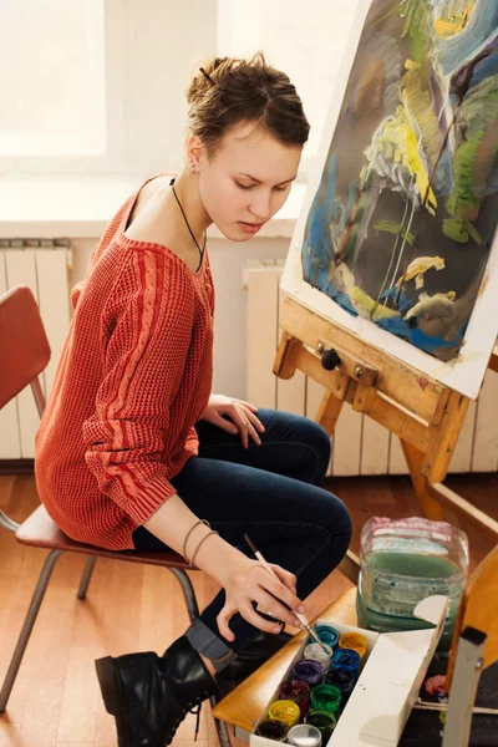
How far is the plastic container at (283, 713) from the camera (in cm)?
132.5
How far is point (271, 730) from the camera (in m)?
1.292
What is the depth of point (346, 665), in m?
1.442
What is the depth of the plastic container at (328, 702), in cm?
135.9
